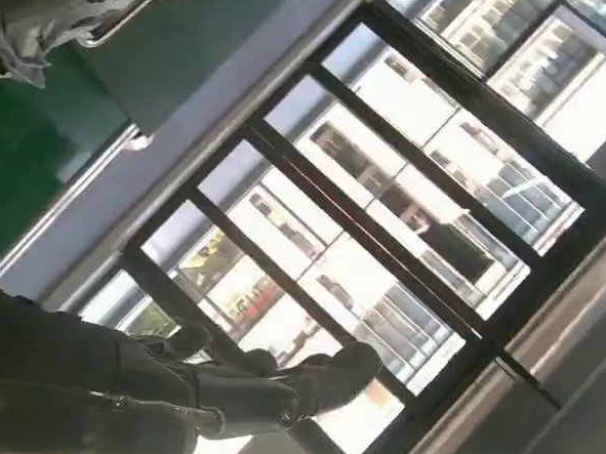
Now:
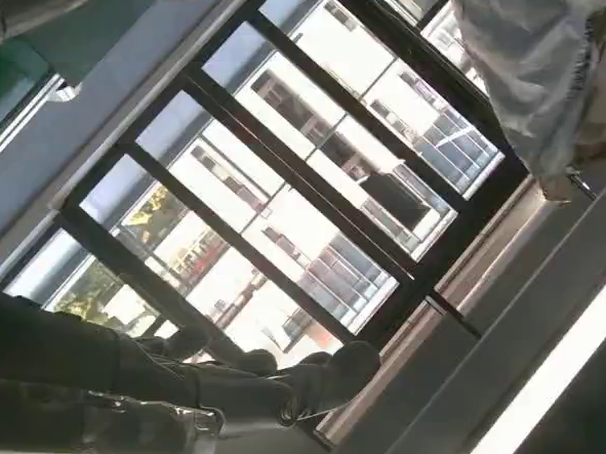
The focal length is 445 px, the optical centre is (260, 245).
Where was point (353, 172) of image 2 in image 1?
[411, 222]
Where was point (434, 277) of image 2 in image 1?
[503, 336]
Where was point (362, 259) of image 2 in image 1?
[421, 312]
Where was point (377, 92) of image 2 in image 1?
[438, 142]
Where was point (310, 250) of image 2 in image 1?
[365, 300]
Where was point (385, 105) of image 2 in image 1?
[445, 155]
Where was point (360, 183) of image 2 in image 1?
[419, 234]
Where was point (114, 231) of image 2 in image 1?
[171, 273]
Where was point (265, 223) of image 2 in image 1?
[320, 271]
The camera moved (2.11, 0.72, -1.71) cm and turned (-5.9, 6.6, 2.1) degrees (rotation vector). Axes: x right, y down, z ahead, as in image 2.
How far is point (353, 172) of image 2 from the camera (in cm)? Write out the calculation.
In image 1: (411, 222)
Lens distortion: small
Without the rotation = (411, 222) rotated by (5.9, -6.6, -2.1) degrees = (355, 173)
Shift in x = 355 - 353 = 2 px, too small to triangulate
Depth by eye ~ 239.4 cm
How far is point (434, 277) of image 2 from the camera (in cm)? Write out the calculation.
In image 1: (503, 336)
Lens distortion: small
Without the rotation = (503, 336) rotated by (5.9, -6.6, -2.1) degrees = (439, 278)
Shift in x = 439 - 434 = 5 px, too small to triangulate
Depth by eye ~ 230.0 cm
